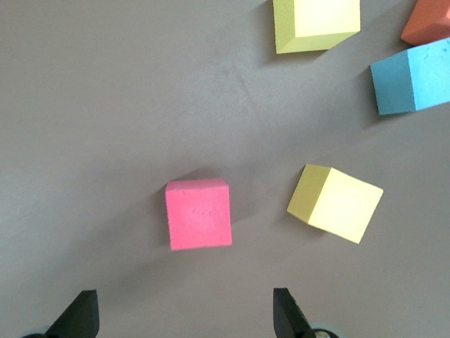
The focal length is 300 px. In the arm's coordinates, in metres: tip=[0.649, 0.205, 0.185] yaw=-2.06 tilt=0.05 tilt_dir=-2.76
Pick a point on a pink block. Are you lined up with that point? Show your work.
Pink block: pixel (198, 203)
Where the gripper would land: (188, 227)
Offset right in the picture ≈ 0.009 m
Offset up in the picture ≈ 0.024 m
Picture right, in the arm's axes = (cos(yaw), sin(yaw)) = (cos(-2.06), sin(-2.06)) = (-0.470, -0.883)
Picture up, in the arm's axes = (-sin(yaw), cos(yaw)) = (0.883, -0.470)
Move = offset right × picture right + offset up × picture up = 0.009 × (-0.470, -0.883) + 0.024 × (0.883, -0.470) = (0.017, -0.019) m
Target = tip + move = (0.649, 0.205) + (0.017, -0.019) = (0.666, 0.186) m
Distance to move = √(0.017² + (-0.019)²) = 0.025 m
Lined up (within 0.02 m)? 0.025 ≥ 0.02, so no
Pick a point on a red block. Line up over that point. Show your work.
Red block: pixel (428, 25)
Where the gripper would land: (188, 227)
Offset right in the picture ≈ 0.243 m
Offset up in the picture ≈ 0.197 m
Picture right, in the arm's axes = (cos(yaw), sin(yaw)) = (cos(-2.06), sin(-2.06)) = (-0.470, -0.883)
Picture up, in the arm's axes = (-sin(yaw), cos(yaw)) = (0.883, -0.470)
Move = offset right × picture right + offset up × picture up = 0.243 × (-0.470, -0.883) + 0.197 × (0.883, -0.470) = (0.060, -0.307) m
Target = tip + move = (0.649, 0.205) + (0.060, -0.307) = (0.709, -0.102) m
Distance to move = √(0.060² + (-0.307)²) = 0.313 m
Lined up before moving (within 0.02 m)? 0.313 ≥ 0.02, so no
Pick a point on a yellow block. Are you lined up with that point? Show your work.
Yellow block: pixel (335, 202)
Where the gripper would land: (188, 227)
Offset right in the picture ≈ 0.148 m
Offset up in the picture ≈ 0.022 m
Picture right, in the arm's axes = (cos(yaw), sin(yaw)) = (cos(-2.06), sin(-2.06)) = (-0.470, -0.883)
Picture up, in the arm's axes = (-sin(yaw), cos(yaw)) = (0.883, -0.470)
Move = offset right × picture right + offset up × picture up = 0.148 × (-0.470, -0.883) + 0.022 × (0.883, -0.470) = (-0.050, -0.141) m
Target = tip + move = (0.649, 0.205) + (-0.050, -0.141) = (0.599, 0.064) m
Distance to move = √((-0.050)² + (-0.141)²) = 0.150 m
Lined up (within 0.02 m)? 0.150 ≥ 0.02, so no
